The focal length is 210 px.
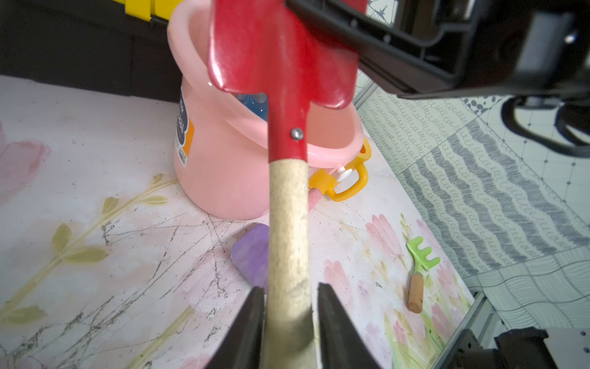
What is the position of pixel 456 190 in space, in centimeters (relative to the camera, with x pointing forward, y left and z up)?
(64.1, -51.4, -3.1)

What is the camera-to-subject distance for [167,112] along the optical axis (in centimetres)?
34.0

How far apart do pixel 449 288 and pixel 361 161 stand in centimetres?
41.2

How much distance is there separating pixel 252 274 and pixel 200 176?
0.415 ft

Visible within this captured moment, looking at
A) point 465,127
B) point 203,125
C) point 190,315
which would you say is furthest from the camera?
point 465,127

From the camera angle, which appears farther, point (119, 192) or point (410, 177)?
point (410, 177)

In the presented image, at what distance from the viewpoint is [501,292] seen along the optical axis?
564 mm

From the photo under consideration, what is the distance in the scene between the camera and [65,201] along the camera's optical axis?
0.692 feet

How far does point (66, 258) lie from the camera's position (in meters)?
0.19

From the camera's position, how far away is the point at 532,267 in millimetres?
519

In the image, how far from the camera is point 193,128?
18.9 cm

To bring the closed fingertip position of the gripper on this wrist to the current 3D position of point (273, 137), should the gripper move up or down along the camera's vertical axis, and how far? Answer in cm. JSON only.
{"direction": "up", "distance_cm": 6.7}

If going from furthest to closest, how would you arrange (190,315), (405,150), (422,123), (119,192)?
(405,150), (422,123), (119,192), (190,315)

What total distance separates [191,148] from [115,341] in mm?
172

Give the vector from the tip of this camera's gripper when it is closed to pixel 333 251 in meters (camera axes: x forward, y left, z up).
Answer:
(0.277, -0.076, -0.070)

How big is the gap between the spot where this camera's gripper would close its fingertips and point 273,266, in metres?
0.03

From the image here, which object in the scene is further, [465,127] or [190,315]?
[465,127]

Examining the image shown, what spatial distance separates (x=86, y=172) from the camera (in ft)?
0.77

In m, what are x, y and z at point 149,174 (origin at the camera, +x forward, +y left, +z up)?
(0.271, 0.185, 0.007)

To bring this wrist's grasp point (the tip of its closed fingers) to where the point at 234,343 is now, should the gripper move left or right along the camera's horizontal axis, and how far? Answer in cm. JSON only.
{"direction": "left", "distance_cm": 1.7}

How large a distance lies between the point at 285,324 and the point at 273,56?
0.10 m

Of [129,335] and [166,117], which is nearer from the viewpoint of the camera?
[129,335]

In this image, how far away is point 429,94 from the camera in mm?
97

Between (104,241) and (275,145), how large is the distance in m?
0.23

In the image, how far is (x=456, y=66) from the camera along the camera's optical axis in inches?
3.17

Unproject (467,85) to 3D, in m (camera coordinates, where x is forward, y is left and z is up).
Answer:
(0.080, -0.069, 0.034)

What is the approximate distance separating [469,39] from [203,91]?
0.14 meters
